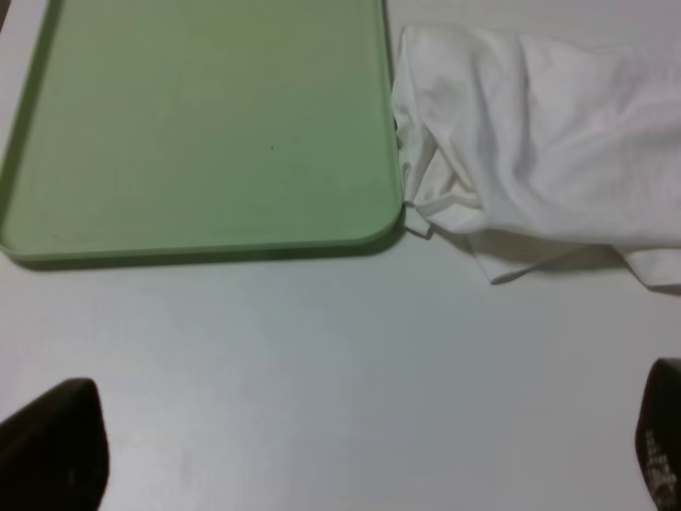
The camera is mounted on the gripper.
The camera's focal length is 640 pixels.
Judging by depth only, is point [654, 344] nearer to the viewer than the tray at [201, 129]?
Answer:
yep
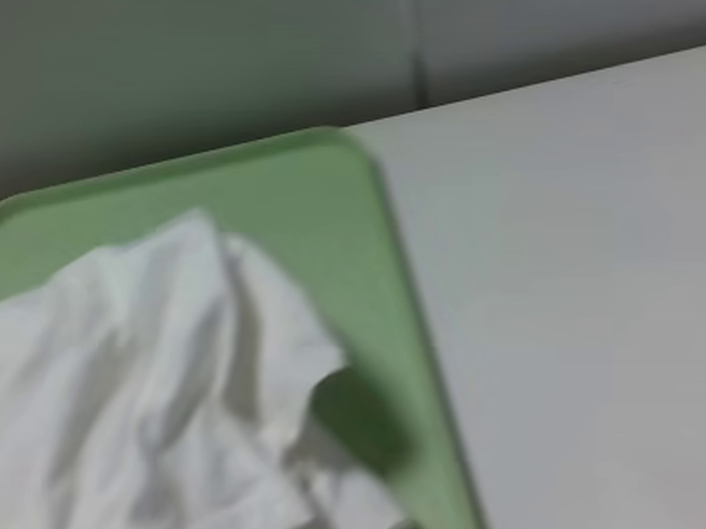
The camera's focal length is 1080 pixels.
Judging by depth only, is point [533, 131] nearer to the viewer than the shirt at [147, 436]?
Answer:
nope
